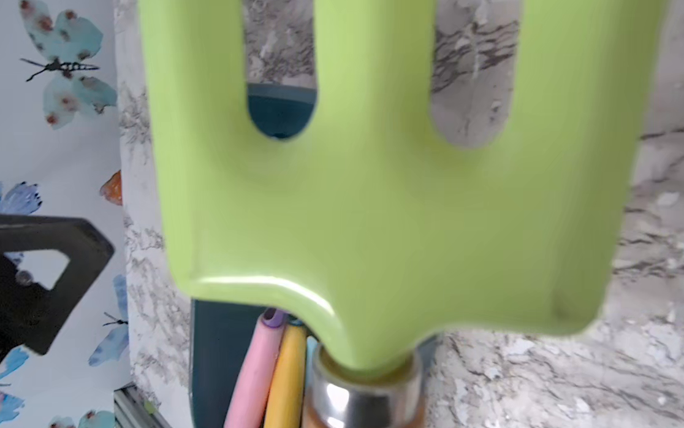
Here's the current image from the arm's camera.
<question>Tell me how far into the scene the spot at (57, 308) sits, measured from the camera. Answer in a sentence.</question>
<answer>The depth is 0.149 m.</answer>
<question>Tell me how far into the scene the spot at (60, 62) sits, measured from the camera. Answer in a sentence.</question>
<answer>The depth is 0.586 m.</answer>
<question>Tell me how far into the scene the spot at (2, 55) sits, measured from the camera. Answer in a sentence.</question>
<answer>The depth is 0.546 m.</answer>
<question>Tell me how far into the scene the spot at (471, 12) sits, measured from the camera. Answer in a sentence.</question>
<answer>The depth is 0.199 m.</answer>
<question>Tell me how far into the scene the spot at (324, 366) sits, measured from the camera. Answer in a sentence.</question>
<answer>The depth is 0.065 m.</answer>
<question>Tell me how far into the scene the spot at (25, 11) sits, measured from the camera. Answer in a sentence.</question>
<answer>The depth is 0.557 m.</answer>
